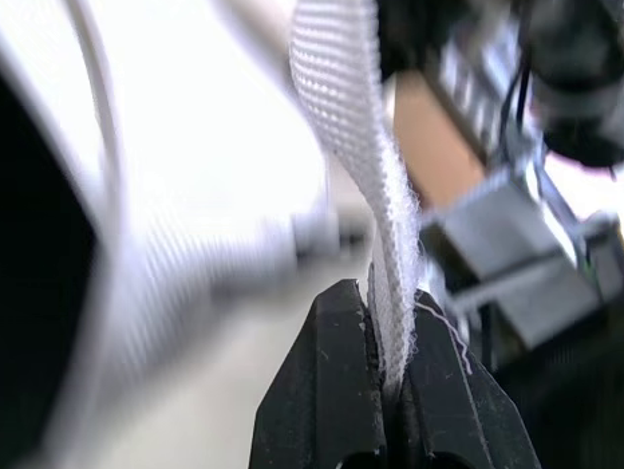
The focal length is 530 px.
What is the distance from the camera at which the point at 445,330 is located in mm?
70

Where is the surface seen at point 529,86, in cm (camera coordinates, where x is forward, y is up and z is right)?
(33.6, 9.4, 13.9)

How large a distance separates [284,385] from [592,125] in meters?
0.342

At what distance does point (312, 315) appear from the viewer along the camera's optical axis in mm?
74

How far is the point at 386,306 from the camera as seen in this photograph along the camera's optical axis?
6.8cm

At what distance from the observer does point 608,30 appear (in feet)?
0.869

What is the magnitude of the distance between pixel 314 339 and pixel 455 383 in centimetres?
1.9

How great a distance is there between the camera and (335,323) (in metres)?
0.071

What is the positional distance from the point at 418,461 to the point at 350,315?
0.022m

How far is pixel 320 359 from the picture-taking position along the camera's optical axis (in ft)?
0.216

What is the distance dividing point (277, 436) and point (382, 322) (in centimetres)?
2.0

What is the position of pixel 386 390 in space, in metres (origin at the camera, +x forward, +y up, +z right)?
(0.066, -0.020, 0.009)

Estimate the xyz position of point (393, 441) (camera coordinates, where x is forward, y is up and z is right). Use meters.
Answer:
(0.064, -0.026, 0.010)

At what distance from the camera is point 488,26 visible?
20.2cm

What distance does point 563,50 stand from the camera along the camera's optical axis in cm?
28.5

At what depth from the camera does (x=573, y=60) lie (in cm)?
29.0
